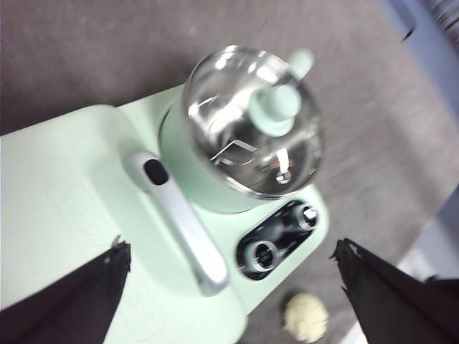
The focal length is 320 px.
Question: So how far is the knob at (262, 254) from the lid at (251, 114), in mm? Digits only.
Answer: 154

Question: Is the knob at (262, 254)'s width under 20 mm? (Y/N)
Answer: N

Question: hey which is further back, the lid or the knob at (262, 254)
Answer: knob

